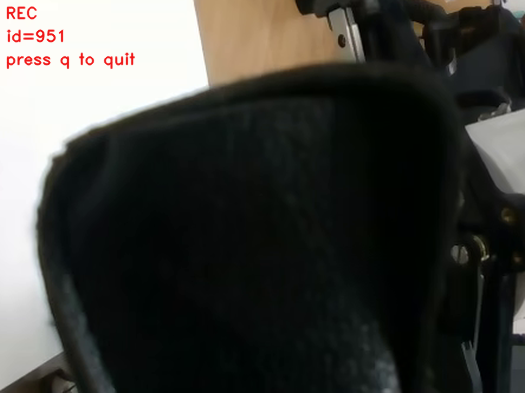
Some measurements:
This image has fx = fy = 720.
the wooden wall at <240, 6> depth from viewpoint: 2778 millimetres
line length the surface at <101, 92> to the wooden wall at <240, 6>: 2197 millimetres
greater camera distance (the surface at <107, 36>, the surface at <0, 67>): The surface at <107, 36>
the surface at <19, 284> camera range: 543 millimetres
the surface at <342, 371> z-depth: 73 millimetres
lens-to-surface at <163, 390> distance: 72 millimetres
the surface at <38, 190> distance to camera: 574 millimetres
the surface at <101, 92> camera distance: 674 millimetres
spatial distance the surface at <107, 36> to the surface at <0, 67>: 159 millimetres
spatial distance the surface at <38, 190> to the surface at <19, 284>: 77 millimetres
